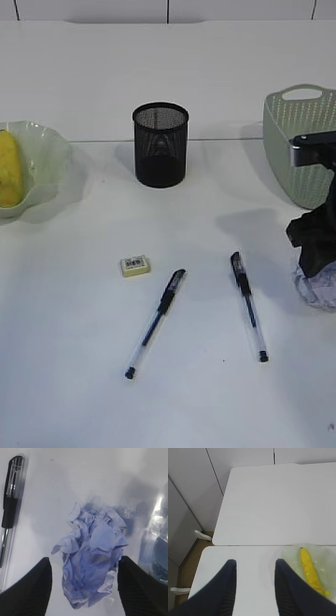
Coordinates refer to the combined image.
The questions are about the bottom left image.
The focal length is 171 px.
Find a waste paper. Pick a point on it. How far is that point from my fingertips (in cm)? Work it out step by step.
Where the fingertips would meet: at (83, 561), depth: about 12.1 cm
Waste paper: at (93, 553), depth: about 12.4 cm
Forward = object depth - fingertip depth = 12.4 - 12.1 = 0.3 cm
Right of the fingertips: about 0.7 cm
Down from the fingertips: about -0.5 cm
Straight-line distance = sqrt(forward^2 + right^2 + down^2) = sqrt(0.3^2 + 0.7^2 + (-0.5)^2) = 0.9 cm
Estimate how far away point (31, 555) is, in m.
0.179
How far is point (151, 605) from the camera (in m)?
0.067
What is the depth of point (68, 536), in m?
0.147
